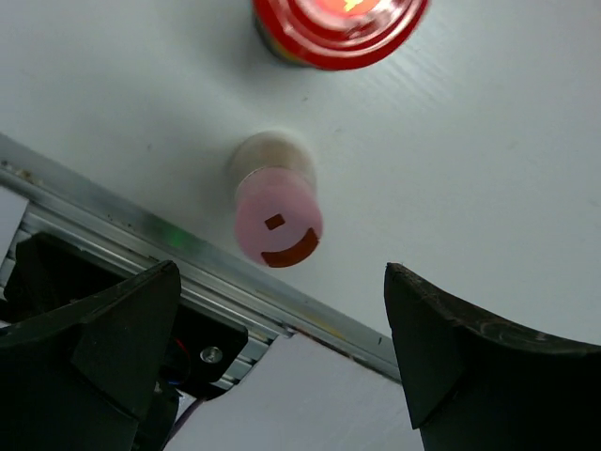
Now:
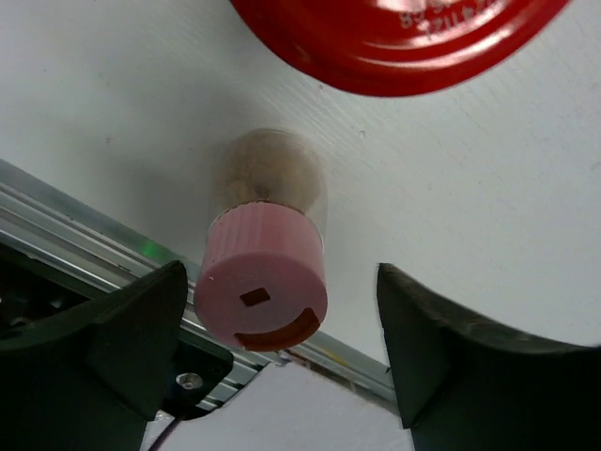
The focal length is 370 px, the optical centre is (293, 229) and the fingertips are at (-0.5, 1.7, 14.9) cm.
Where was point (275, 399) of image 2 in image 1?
[285, 372]
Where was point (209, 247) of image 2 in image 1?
[241, 195]
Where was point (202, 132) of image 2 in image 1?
[219, 137]
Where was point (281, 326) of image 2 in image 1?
[293, 244]
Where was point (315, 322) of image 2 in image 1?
[315, 240]
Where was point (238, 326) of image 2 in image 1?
[263, 245]
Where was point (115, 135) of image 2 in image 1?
[153, 142]
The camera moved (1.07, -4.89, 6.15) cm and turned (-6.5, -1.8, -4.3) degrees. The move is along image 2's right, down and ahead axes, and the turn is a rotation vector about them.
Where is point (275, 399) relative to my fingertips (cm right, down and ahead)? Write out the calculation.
Same point in image 1: (285, 372)
Lens distortion: small
Corrected for the turn = (285, 372) rotated by (6.5, 1.8, 4.3) degrees = (288, 325)
Shift in y = 325 - 399 = -74 px
Pixels from centre = 325 - 229 = 96 px
Depth = (focal length * move down - pixels from centre * move ahead) / shift = (370 * (-4.89) - 96 * 6.15) / (-74) = (-1809.3 - 590.4) / (-74) = -2399.7 / (-74) = 32.4 cm
Right of the camera: about -1.6 cm
Down from the camera: about 15.1 cm
Offset = (right, down, depth) - fingertips = (-1.6, 15.1, 32.4) - (-0.5, 1.7, 14.9) = (-1.1, 13.4, 17.5) cm
Is that point where the fingertips would close? no
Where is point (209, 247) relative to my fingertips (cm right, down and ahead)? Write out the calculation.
Same point in image 1: (241, 195)
Lens distortion: small
Corrected for the turn = (241, 195) rotated by (6.5, 1.8, 4.3) degrees = (256, 149)
Shift in y = 149 - 247 = -98 px
Pixels from centre = 149 - 229 = -80 px
Depth = (focal length * move down - pixels from centre * move ahead) / shift = (370 * (-4.89) - (-80) * 6.15) / (-98) = (-1809.3 - (-492)) / (-98) = -1317.3 / (-98) = 13.4 cm
Right of the camera = (x - centre x) * depth / focal length = (209 - 293) * 13.4 / 370 = -3.0 cm
Down from the camera = (y - centre y) * depth / focal length = (247 - 229) * 13.4 / 370 = 0.7 cm
Offset = (right, down, depth) - fingertips = (-3.0, 0.7, 13.4) - (-0.5, 1.7, 14.9) = (-2.5, -1.0, -1.5) cm
Is that point where the fingertips would close? maybe
